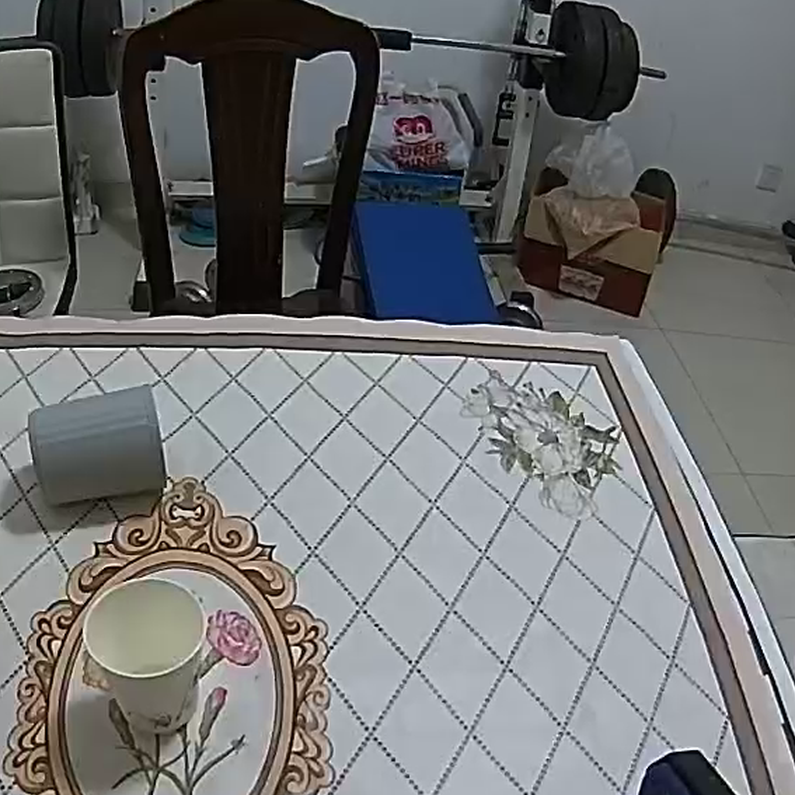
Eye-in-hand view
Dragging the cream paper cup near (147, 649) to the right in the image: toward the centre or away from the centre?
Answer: toward the centre
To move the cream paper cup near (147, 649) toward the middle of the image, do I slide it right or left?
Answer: right
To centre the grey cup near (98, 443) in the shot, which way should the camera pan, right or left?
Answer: left
